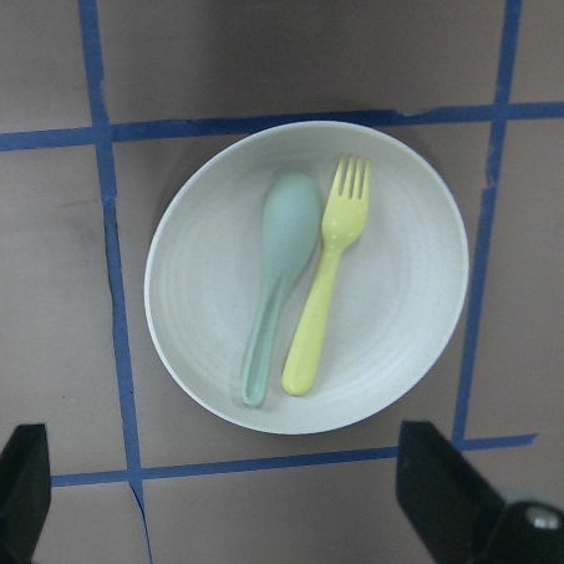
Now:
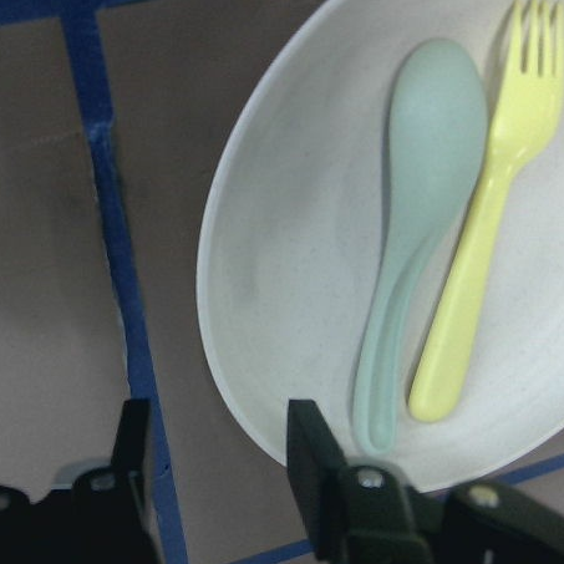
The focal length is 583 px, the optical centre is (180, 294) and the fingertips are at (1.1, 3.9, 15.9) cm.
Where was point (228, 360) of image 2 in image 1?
[166, 333]
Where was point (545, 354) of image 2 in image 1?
[377, 365]
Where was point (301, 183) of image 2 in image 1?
[214, 239]
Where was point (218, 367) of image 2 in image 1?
[156, 333]
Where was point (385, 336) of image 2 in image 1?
[262, 334]
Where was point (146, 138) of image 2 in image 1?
[132, 206]
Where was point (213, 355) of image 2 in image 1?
[154, 325]
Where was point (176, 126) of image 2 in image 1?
[149, 202]
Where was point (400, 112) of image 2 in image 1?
[268, 208]
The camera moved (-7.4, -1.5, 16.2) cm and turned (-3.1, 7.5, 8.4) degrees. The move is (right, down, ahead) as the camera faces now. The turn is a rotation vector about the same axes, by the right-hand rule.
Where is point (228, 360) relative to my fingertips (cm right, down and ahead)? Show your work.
Same point in image 1: (166, 333)
Lens distortion: small
Without the rotation = (166, 333) rotated by (3.1, -7.5, -8.4) degrees = (93, 309)
Shift in x = 93 - 228 = -135 px
Pixels from centre = 93 - 180 = -87 px
Depth = (focal length × move right - pixels from centre × move ahead) / shift = (583 × (-7.4) - (-87) × 16.2) / (-135) = (-4314.2 - (-1409.4)) / (-135) = -2904.8 / (-135) = 21.5 cm
Right of the camera = (x - centre x) × depth / focal length = (228 - 180) × 21.5 / 583 = 1.8 cm
Down from the camera = (y - centre y) × depth / focal length = (360 - 294) × 21.5 / 583 = 2.4 cm
Offset = (right, down, depth) - fingertips = (1.8, 2.4, 21.5) - (1.1, 3.9, 15.9) = (0.7, -1.5, 5.6) cm
Between the fingers? no
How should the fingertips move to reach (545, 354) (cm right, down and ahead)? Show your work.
Same point in image 1: (377, 365)
Lens distortion: small
Without the rotation = (377, 365) rotated by (3.1, -7.5, -8.4) degrees = (300, 308)
Shift in x = 300 - 545 = -245 px
Pixels from centre = 300 - 180 = 120 px
Depth = (focal length × move right - pixels from centre × move ahead) / shift = (583 × (-7.4) - 120 × 16.2) / (-245) = (-4314.2 - 1944) / (-245) = -6258.2 / (-245) = 25.5 cm
Right of the camera = (x - centre x) × depth / focal length = (545 - 180) × 25.5 / 583 = 16.0 cm
Down from the camera = (y - centre y) × depth / focal length = (354 - 294) × 25.5 / 583 = 2.6 cm
Offset = (right, down, depth) - fingertips = (16.0, 2.6, 25.5) - (1.1, 3.9, 15.9) = (14.9, -1.3, 9.6) cm
Between the fingers? no
